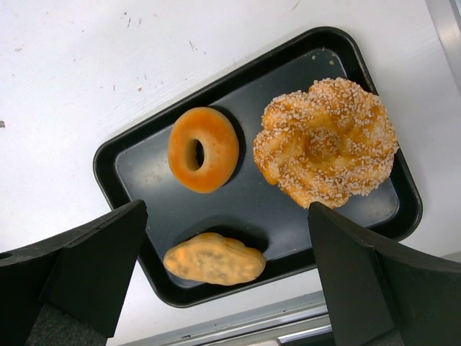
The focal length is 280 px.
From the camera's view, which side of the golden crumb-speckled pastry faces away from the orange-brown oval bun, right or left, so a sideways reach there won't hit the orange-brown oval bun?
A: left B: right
B
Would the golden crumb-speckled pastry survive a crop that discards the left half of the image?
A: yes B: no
A
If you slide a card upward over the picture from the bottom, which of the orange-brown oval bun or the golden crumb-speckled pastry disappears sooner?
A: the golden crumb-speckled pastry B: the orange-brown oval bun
B
